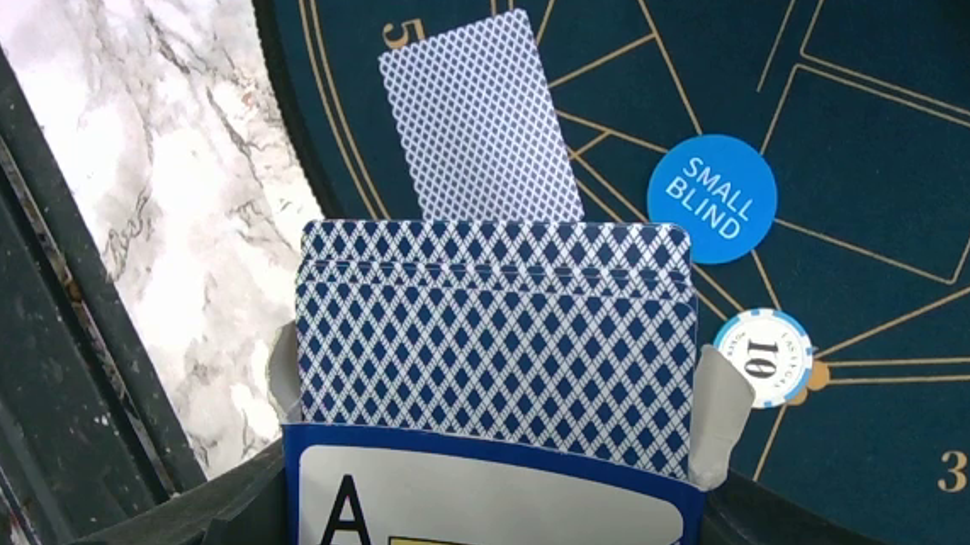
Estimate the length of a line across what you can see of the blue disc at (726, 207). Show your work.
Actual span ~ 4.9 cm
Edge pixels: (670, 153), (761, 240)
Span in the image = sqrt((761 - 670)**2 + (240 - 153)**2) = 126 px
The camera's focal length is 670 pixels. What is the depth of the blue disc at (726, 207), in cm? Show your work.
Depth = focal length * actual span / span in the image = 670 * 4.9 / 126 = 26.1 cm
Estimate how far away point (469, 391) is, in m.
0.098
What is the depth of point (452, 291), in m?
0.099
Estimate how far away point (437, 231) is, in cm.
10.0
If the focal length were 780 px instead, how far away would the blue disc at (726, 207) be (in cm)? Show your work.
Depth = focal length * actual span / span in the image = 780 * 4.9 / 126 = 30.3 cm
